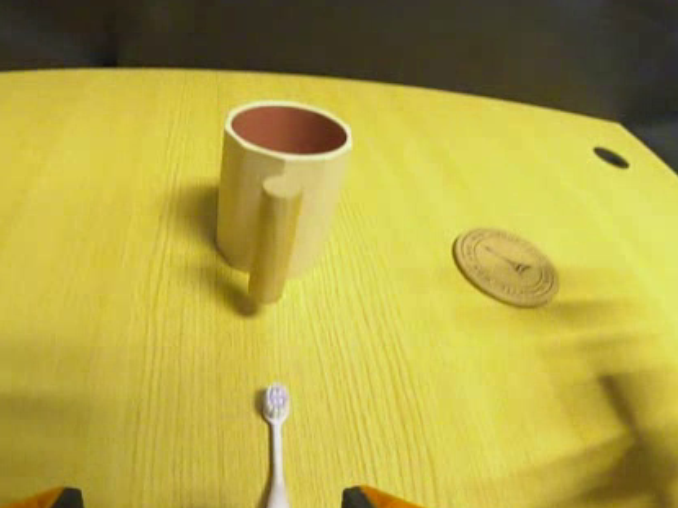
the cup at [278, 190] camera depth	260 mm
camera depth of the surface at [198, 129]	484 mm
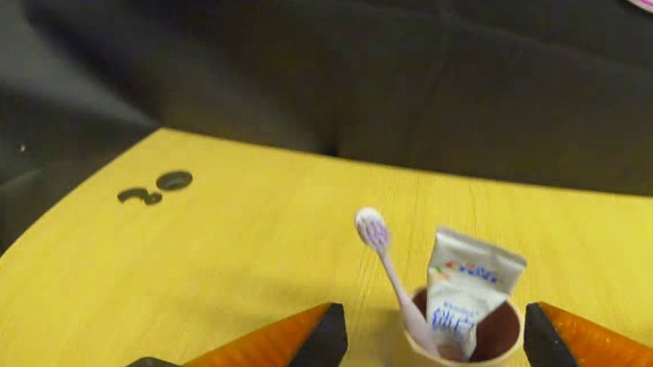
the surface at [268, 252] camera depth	374 mm
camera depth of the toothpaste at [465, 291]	174 mm
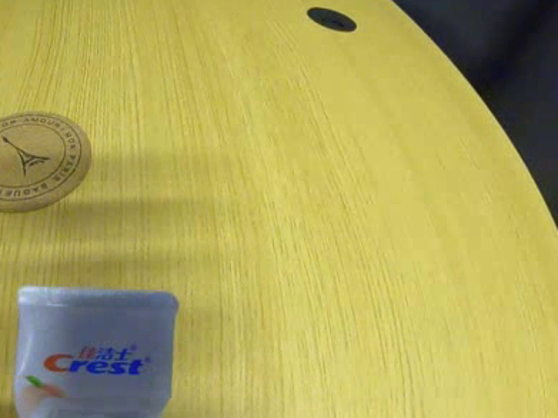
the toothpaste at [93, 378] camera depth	115 mm
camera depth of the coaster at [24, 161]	264 mm
